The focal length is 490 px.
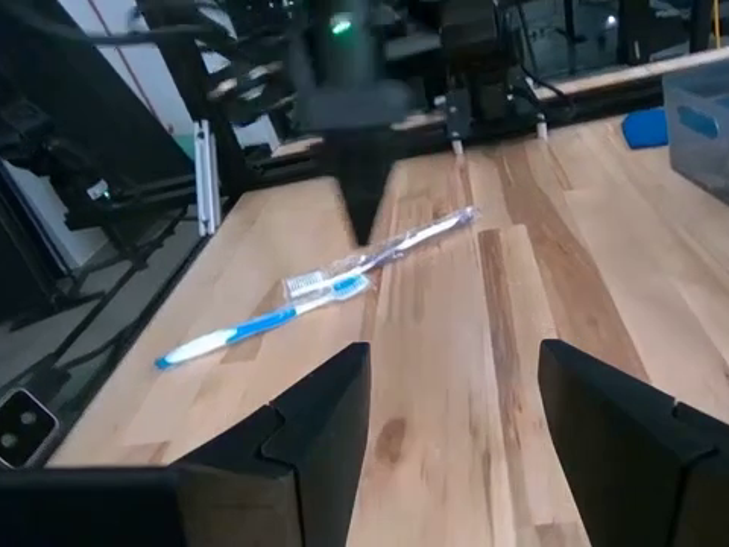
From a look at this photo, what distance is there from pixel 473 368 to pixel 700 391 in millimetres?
130

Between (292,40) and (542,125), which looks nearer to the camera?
(292,40)

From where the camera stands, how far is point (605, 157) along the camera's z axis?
503 mm

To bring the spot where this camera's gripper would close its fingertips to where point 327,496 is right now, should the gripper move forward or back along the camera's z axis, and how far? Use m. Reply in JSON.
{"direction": "back", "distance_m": 0.036}

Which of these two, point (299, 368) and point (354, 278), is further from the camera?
point (354, 278)

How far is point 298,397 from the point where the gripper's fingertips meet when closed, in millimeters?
44

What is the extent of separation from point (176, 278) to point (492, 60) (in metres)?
0.438

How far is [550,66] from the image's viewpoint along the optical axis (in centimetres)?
339.0

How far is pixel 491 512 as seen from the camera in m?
0.233

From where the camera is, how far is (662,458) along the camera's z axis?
5.9cm

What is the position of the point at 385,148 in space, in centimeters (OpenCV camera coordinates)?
(1.3, -7.6, 29.7)

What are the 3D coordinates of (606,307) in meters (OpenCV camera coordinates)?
(0.166, 0.023, 0.322)

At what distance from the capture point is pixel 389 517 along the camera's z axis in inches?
9.79

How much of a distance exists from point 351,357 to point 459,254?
0.345 meters

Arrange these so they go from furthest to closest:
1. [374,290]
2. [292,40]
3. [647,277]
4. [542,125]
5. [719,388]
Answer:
1. [542,125]
2. [374,290]
3. [647,277]
4. [292,40]
5. [719,388]

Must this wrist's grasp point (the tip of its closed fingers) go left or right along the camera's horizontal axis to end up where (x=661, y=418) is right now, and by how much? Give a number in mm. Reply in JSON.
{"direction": "right", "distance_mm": 19}

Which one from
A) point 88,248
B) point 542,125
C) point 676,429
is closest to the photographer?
point 676,429

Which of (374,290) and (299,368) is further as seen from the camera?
(374,290)

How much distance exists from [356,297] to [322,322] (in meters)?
0.037

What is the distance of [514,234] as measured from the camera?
0.430 meters

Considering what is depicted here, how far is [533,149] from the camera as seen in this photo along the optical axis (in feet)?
1.861

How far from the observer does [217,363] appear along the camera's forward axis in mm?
399

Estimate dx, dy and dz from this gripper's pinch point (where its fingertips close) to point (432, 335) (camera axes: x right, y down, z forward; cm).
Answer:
(2.7, 2.6, 24.4)

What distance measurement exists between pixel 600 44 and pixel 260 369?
155.41 inches

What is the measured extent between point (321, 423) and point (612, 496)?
4.6cm

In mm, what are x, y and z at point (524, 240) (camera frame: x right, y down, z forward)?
(140, -28, 416)

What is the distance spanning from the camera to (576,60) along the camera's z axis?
3352 mm
